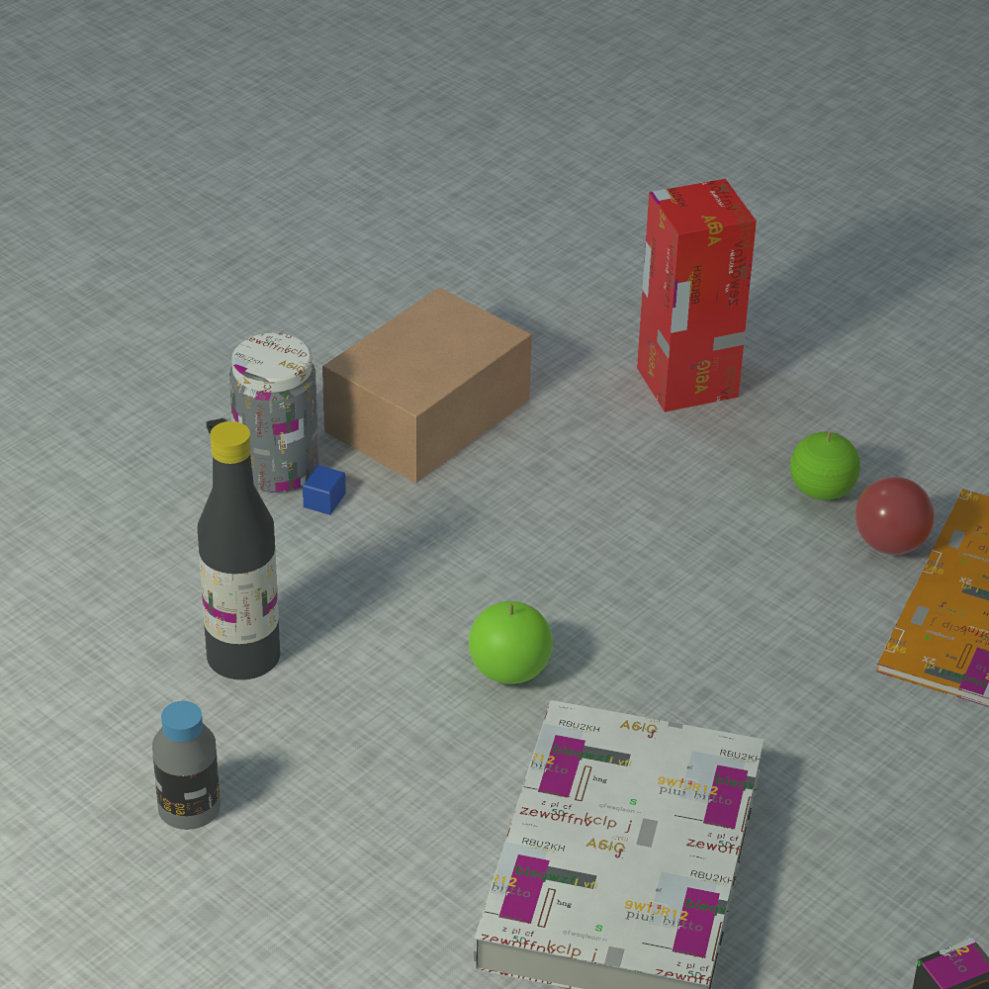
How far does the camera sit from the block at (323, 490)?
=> Along the camera's viewing axis, the block at (323, 490) is 2.24 meters out.
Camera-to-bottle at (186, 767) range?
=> The z-distance from the camera to the bottle at (186, 767) is 1.93 meters.
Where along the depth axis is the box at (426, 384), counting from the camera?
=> From the lens, the box at (426, 384) is about 2.27 meters away.
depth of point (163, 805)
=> Measured from the camera, point (163, 805) is 1.96 meters away.
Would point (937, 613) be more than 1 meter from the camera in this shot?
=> yep
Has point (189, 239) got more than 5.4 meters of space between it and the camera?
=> nope
